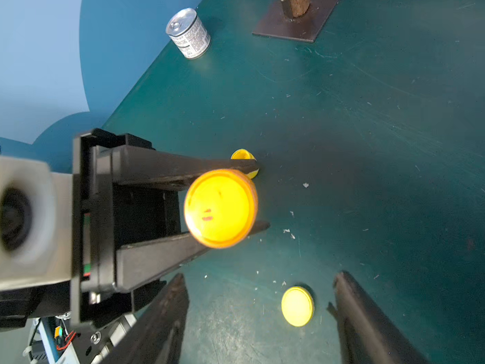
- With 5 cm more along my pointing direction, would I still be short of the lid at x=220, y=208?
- Nope.
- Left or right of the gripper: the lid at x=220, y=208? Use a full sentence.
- The side of the gripper that the lid at x=220, y=208 is on is the left.
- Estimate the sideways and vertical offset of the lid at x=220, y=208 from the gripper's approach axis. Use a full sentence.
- The sideways and vertical offset from the gripper's axis to the lid at x=220, y=208 is 1.6 cm to the left and 2.4 cm up.
